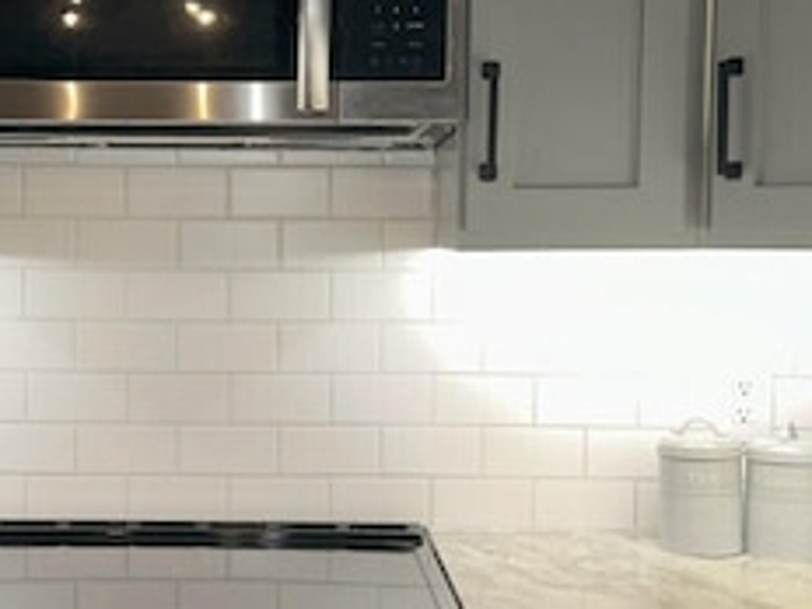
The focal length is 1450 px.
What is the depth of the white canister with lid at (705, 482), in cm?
218.4
